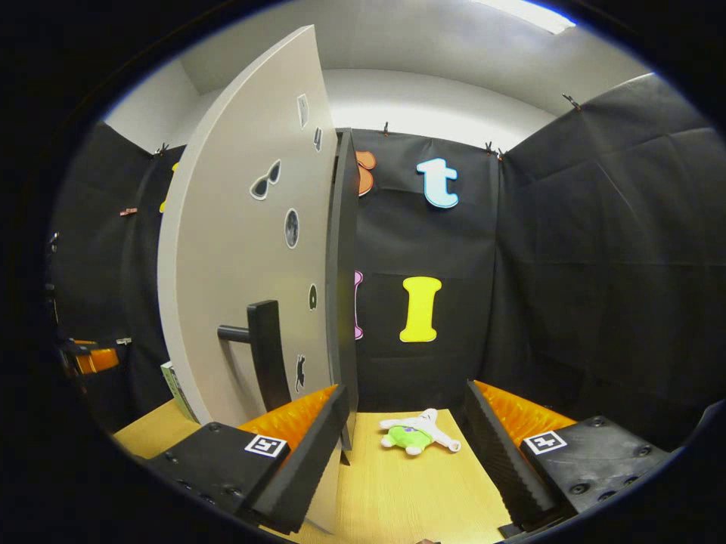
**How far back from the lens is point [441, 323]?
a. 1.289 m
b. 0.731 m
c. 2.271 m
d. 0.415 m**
d

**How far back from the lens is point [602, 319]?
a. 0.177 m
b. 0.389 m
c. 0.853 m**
a

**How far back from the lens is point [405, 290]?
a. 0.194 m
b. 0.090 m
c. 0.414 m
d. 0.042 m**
c

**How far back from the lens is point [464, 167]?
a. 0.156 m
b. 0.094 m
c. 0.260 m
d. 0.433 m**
d

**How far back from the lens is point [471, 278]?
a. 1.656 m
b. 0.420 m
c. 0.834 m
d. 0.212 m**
b

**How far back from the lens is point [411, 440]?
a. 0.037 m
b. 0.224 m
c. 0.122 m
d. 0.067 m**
b

